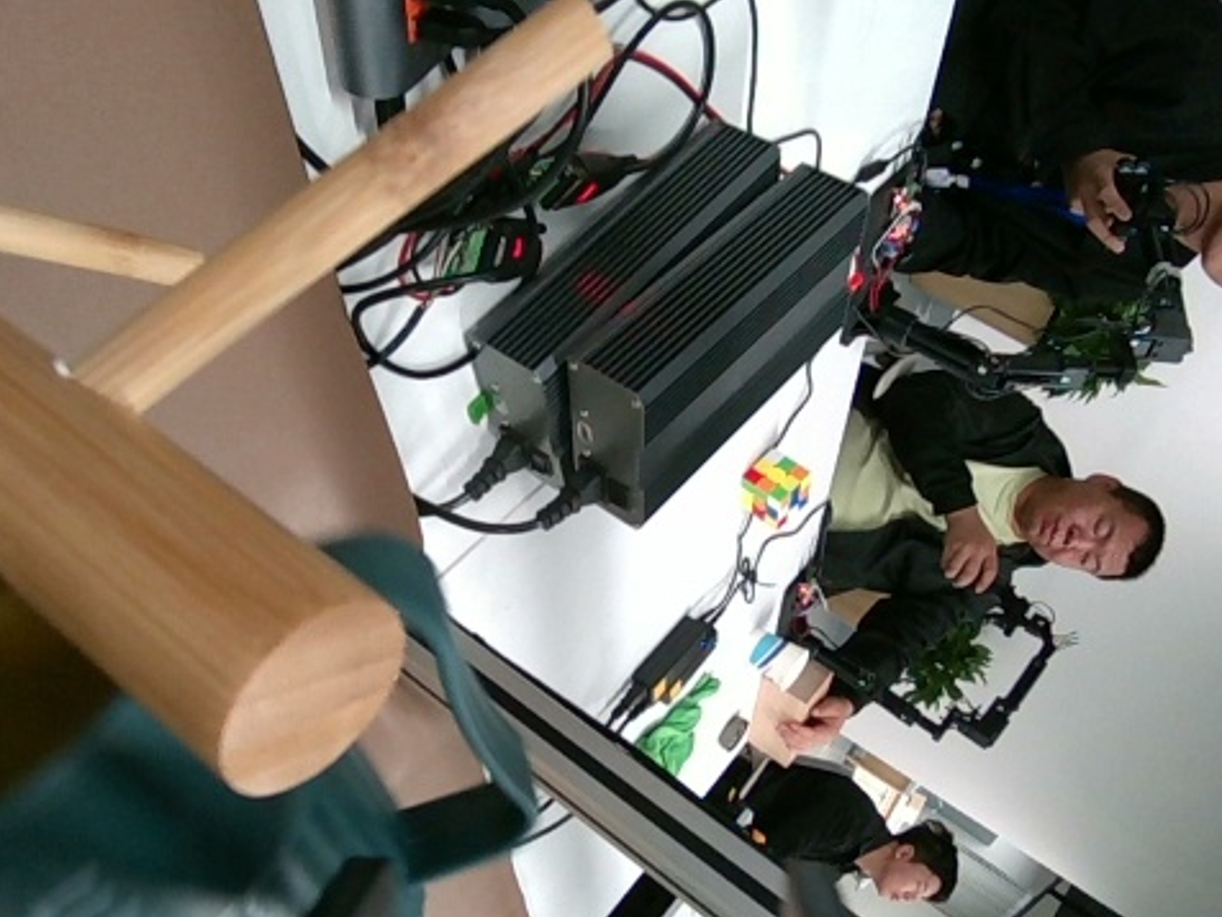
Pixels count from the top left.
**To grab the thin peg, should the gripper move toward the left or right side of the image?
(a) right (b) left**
b

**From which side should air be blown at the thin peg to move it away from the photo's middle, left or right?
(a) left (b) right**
b

